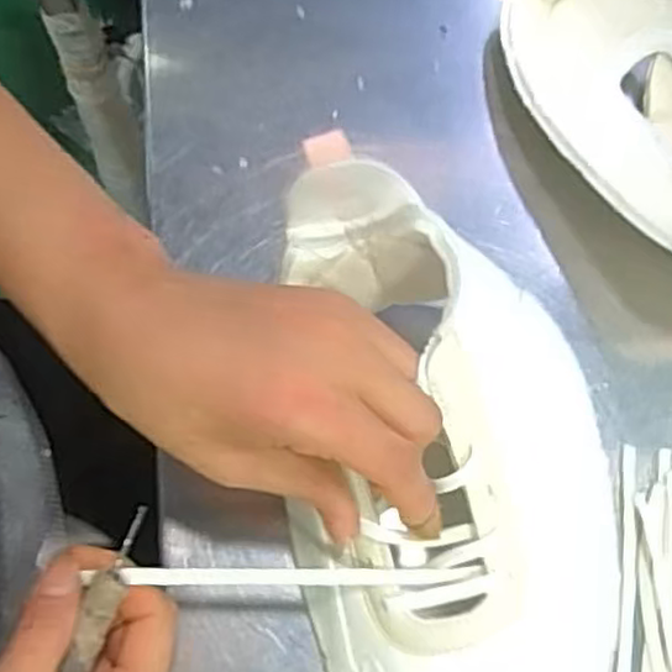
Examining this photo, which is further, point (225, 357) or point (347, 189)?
point (347, 189)

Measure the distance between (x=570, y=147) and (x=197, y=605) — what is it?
28.6 centimetres

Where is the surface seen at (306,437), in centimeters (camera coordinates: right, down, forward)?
(-0.9, 3.2, 26.2)

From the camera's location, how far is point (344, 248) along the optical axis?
0.35 metres

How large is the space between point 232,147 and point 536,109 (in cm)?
16.1

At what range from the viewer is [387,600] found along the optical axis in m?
0.31

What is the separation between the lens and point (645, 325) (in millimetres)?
420

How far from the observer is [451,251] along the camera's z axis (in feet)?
1.06

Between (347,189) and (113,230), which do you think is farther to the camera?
(347,189)

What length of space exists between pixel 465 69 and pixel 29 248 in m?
0.28

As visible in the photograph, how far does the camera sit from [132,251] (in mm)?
298

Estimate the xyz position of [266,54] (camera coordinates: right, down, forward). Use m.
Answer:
(-0.037, -0.154, 0.460)

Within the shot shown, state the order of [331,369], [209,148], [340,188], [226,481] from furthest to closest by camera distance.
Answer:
[209,148] → [340,188] → [226,481] → [331,369]

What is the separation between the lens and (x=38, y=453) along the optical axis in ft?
1.49

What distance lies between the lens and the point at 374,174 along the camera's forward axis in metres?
0.33

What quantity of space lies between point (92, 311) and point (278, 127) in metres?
0.20

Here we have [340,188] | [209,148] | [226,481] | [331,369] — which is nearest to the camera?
[331,369]

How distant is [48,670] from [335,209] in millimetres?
200

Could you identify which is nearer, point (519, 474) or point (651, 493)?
point (519, 474)

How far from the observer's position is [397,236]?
0.35 metres

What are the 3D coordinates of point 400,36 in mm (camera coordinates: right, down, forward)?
(38, -169, 465)

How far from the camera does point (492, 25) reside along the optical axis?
0.47m
